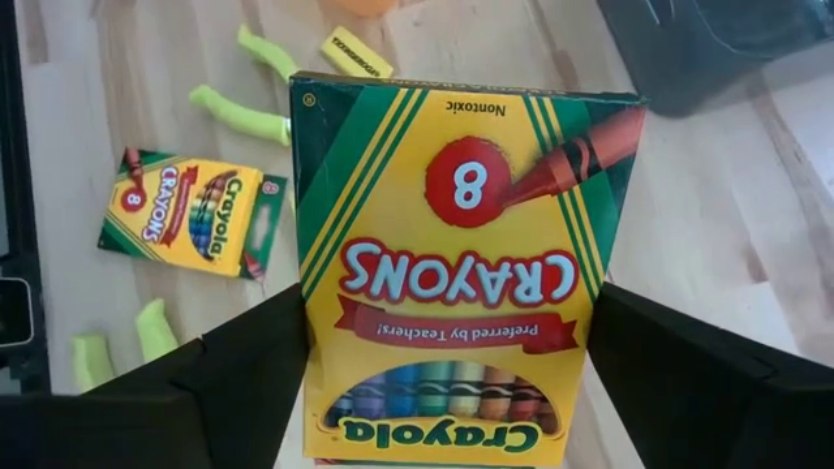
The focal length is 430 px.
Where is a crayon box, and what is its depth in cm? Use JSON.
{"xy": [461, 180], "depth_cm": 8.5}
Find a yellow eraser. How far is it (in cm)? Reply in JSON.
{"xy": [357, 60], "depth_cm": 28.1}
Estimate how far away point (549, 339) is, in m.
0.096
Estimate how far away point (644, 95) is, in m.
0.265
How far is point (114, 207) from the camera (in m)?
0.278
